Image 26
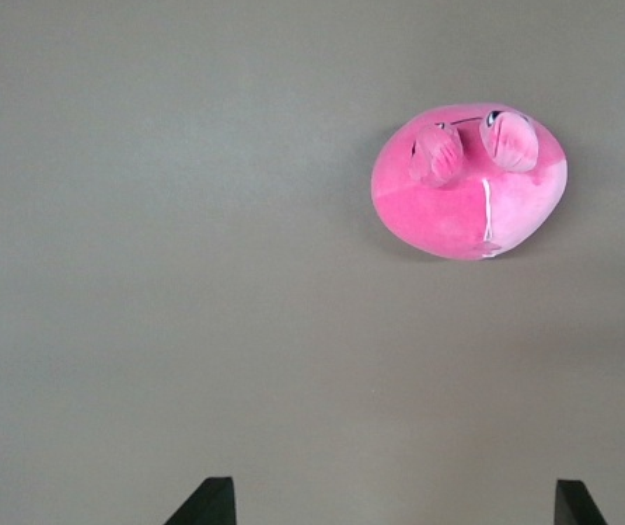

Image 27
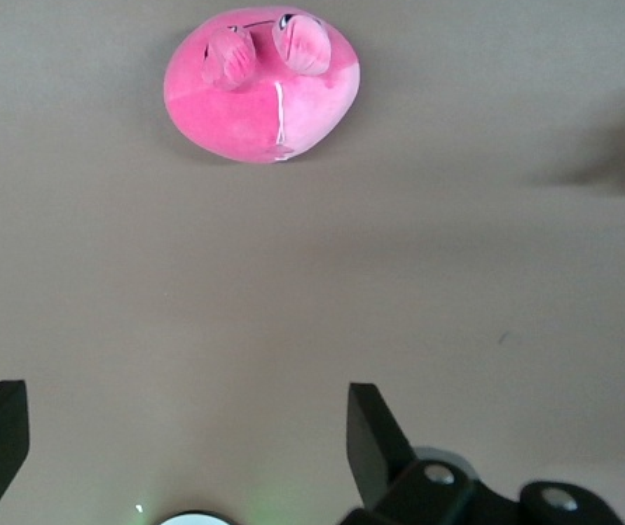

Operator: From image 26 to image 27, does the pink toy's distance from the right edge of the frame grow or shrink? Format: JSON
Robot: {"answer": "grow"}
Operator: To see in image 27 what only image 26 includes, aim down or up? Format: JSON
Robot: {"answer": "up"}
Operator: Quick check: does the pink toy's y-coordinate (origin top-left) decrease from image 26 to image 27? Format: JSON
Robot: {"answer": "yes"}
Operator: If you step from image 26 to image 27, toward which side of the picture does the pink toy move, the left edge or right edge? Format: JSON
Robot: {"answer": "left edge"}
